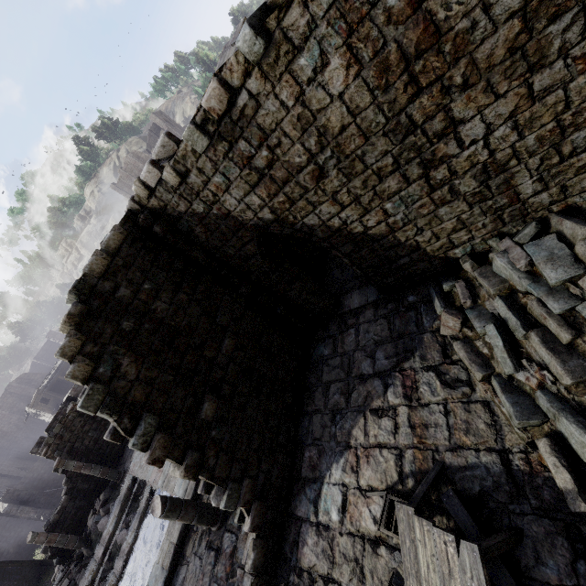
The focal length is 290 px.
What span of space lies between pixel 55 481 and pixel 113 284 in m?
46.1

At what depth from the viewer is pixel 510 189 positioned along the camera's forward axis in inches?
212

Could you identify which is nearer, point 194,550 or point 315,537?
point 315,537

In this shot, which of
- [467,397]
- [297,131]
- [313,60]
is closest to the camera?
[313,60]

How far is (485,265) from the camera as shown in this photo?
6.42 meters

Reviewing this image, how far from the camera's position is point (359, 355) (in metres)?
8.41

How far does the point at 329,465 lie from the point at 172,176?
7858 millimetres

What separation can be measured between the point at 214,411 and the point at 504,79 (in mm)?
8414

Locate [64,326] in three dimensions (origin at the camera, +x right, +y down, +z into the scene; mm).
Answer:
(-4794, 701, 6148)

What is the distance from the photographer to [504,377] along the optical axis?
5133 mm

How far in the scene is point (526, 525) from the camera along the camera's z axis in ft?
14.1

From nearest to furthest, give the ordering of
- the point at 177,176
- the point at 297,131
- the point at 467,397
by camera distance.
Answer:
the point at 297,131, the point at 467,397, the point at 177,176

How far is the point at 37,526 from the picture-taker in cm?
3366

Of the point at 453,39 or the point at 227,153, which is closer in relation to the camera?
the point at 453,39

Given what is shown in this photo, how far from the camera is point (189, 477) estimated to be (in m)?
6.50

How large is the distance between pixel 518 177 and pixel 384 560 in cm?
738

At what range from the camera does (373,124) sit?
488 cm

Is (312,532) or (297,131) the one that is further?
(312,532)

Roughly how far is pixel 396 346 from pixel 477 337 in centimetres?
207

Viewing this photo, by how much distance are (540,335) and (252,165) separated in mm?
5896

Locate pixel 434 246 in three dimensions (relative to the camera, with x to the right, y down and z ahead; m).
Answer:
(3.30, -1.08, 6.83)

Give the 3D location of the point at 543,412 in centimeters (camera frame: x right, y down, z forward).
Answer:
(388, 185, 454)

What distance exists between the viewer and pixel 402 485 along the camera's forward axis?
587 centimetres
